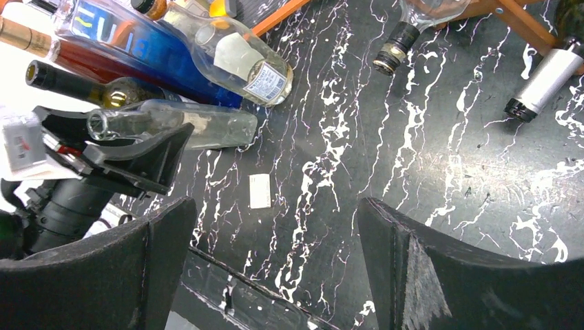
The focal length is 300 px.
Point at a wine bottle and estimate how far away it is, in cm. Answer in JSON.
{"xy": [236, 60], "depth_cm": 39.7}
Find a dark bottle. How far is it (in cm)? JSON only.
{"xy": [127, 91], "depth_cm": 38.5}
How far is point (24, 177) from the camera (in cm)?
22.3
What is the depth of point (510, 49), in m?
0.354
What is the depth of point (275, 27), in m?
0.536
